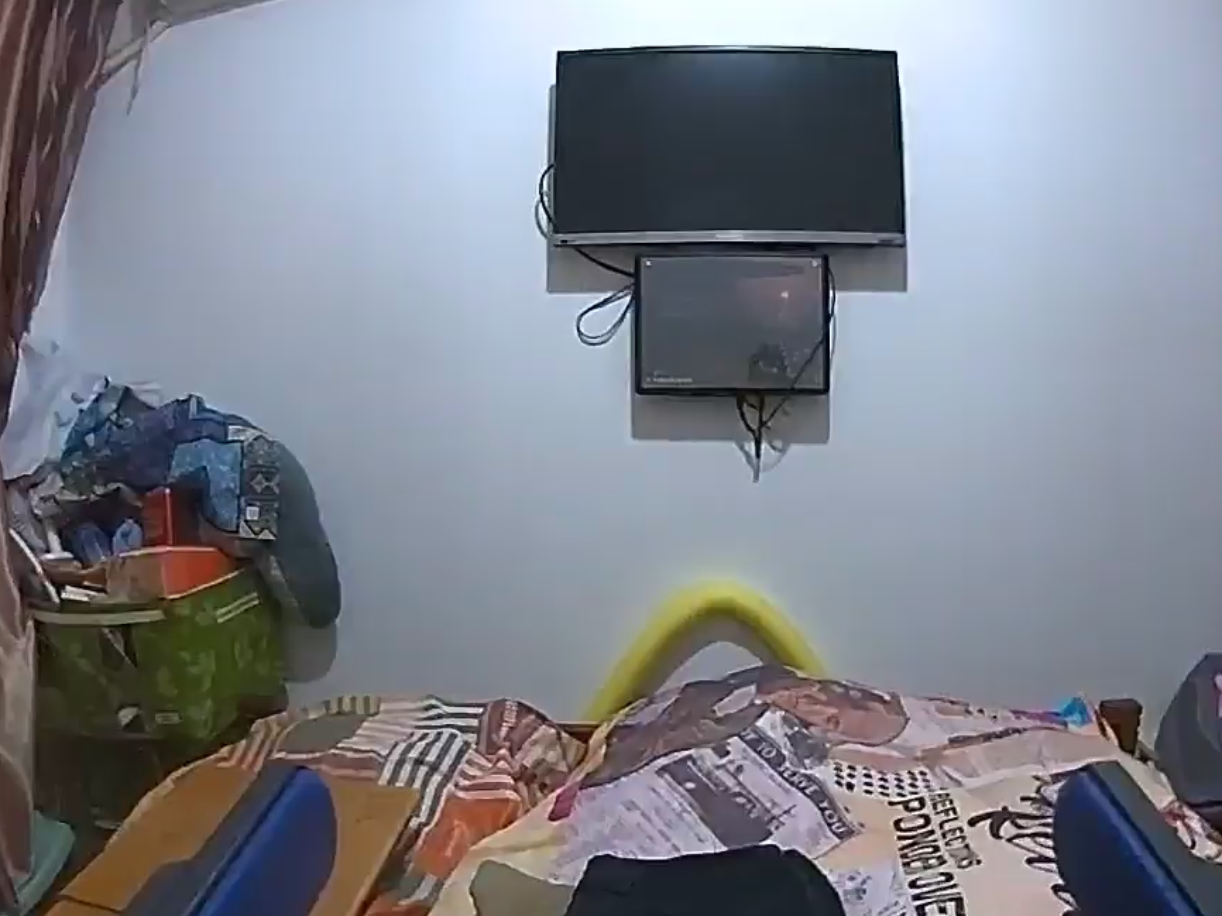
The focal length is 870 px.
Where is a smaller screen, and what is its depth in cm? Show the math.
Pixel: (731, 323)
Opposite edges: (637, 323), (829, 323)
Size in the image = 829 - 637 = 192 px
Real size ~ 39.2 cm
Distance = focal length * real size / size in the image = 870 * 39.2 / 192 = 177.6 cm
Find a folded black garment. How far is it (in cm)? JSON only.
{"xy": [700, 909], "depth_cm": 66.0}
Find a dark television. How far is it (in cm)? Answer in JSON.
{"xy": [728, 144], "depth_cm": 167.5}
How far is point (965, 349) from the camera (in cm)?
178.7
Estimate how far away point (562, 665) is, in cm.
192.0
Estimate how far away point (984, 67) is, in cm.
167.4
